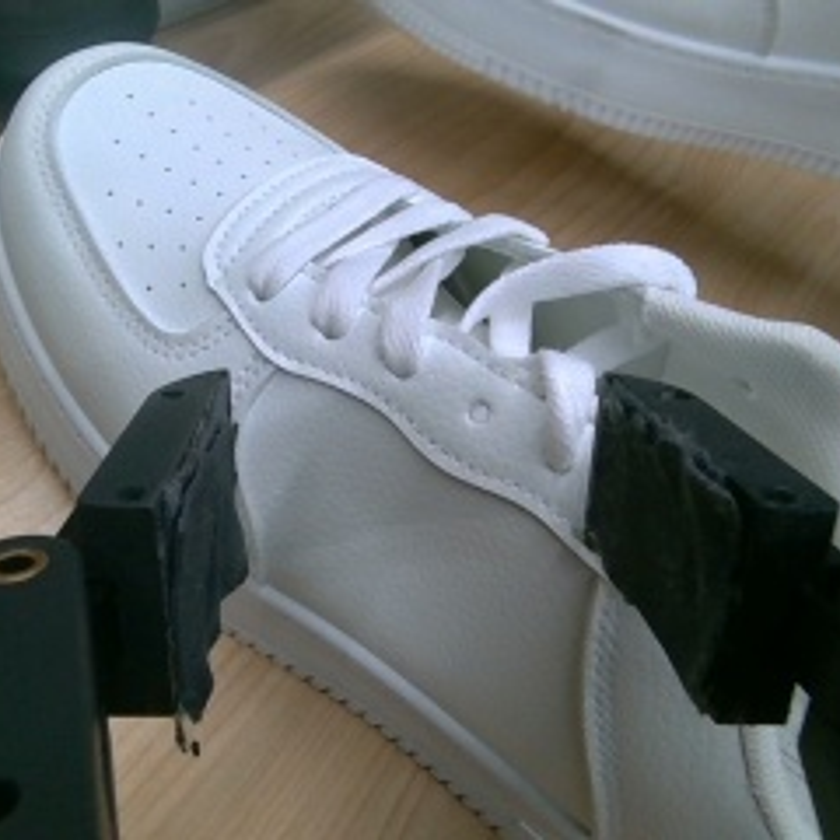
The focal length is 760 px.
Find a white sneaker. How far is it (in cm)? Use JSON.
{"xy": [201, 246], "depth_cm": 15.7}
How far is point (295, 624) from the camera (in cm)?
15.9
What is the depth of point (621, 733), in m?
0.12
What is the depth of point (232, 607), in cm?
17.0
